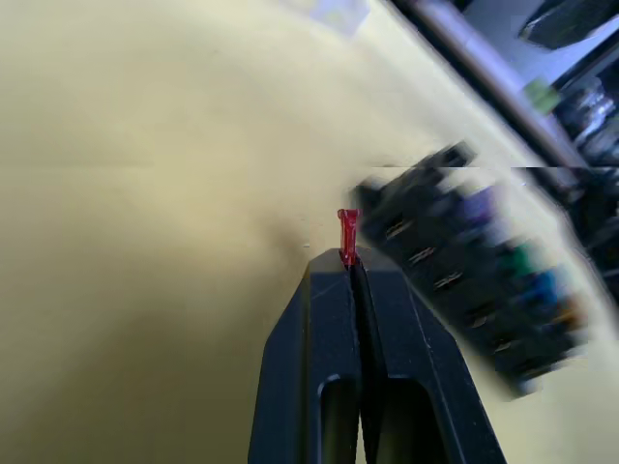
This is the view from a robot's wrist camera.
(1) depth of the spot at (171,323)
Reply in plain English.
Solution: 82 mm, roughly.
(2) In this picture, how far from the camera is the spot at (116,247)? Reply in plain English.
Solution: Around 85 mm.
(3) How far does the spot at (214,342) lie from the point of view of this shot? Reply in plain English.
Solution: Depth: 84 mm.
(4) Depth of the spot at (527,282) minus depth of the spot at (160,113)? Reply in plain English.
Solution: Approximately 34 mm.
(5) need distance the spot at (328,276) to the spot at (171,323)
Reply in plain English.
Solution: Around 35 mm.
